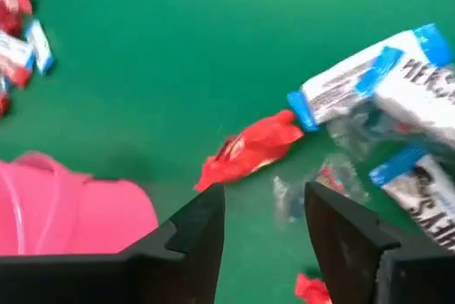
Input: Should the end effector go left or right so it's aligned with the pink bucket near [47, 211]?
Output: Left
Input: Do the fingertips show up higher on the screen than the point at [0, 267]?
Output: Yes
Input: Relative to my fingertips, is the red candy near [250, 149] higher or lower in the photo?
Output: Higher
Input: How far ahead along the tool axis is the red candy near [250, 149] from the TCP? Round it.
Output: Around 9 centimetres
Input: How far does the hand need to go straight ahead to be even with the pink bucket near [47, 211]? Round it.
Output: Around 5 centimetres
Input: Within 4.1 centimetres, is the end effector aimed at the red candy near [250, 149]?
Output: Yes
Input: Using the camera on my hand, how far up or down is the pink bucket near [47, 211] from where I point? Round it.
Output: Down by 4 centimetres
